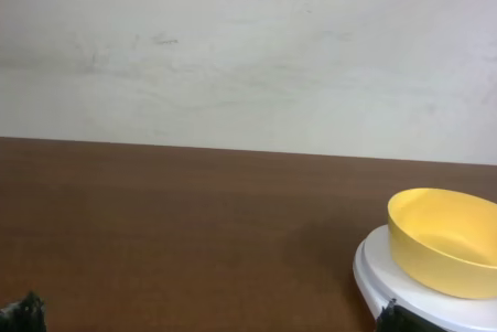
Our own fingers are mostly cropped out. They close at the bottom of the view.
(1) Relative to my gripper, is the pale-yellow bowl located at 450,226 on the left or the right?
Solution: Right
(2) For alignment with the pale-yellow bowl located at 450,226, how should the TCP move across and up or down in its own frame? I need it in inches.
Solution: Right: 9.2 inches and down: 4.4 inches
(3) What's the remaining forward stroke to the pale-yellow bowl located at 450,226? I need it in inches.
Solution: 9.2 inches
